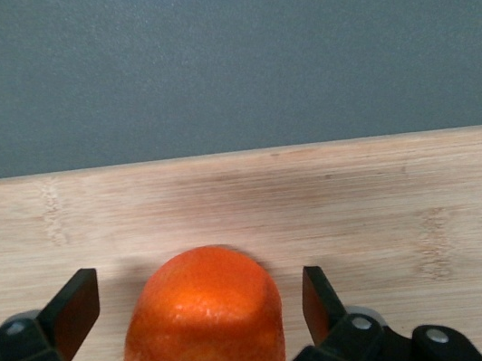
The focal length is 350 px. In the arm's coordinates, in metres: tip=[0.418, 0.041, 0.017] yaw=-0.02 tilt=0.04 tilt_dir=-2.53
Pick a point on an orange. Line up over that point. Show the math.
Orange: pixel (207, 311)
Where the gripper would land: (201, 290)
Offset right in the image ≈ 0.006 m
Offset up in the image ≈ 0.010 m, after correcting for the viewing angle (in raw pixels, the point is below the landing spot)
Image right, in the arm's axes = (cos(yaw), sin(yaw)) = (cos(-0.02), sin(-0.02)) = (1.000, -0.020)
Image up, in the arm's axes = (-sin(yaw), cos(yaw)) = (0.020, 1.000)
Move = offset right · image right + offset up · image up = 0.006 · (1.000, -0.020) + 0.010 · (0.020, 1.000) = (0.006, 0.010) m
New position = tip + move = (0.418, 0.041) + (0.006, 0.010) = (0.424, 0.051) m
Length of the move = √(0.006² + 0.010²) = 0.012 m
Already lined up (within 0.02 m)? 0.012 < 0.02, so yes
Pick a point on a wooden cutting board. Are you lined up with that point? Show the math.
Wooden cutting board: pixel (403, 216)
Where the gripper would land: (201, 290)
Offset right in the image ≈ 0.096 m
Offset up in the image ≈ 0.032 m
Image right, in the arm's axes = (cos(yaw), sin(yaw)) = (cos(-0.02), sin(-0.02)) = (1.000, -0.020)
Image up, in the arm's axes = (-sin(yaw), cos(yaw)) = (0.020, 1.000)
Move = offset right · image right + offset up · image up = 0.096 · (1.000, -0.020) + 0.032 · (0.020, 1.000) = (0.097, 0.030) m
New position = tip + move = (0.418, 0.041) + (0.097, 0.030) = (0.515, 0.071) m
Length of the move = √(0.097² + 0.030²) = 0.102 m
Lined up (within 0.02 m)? 0.102 ≥ 0.02, so no
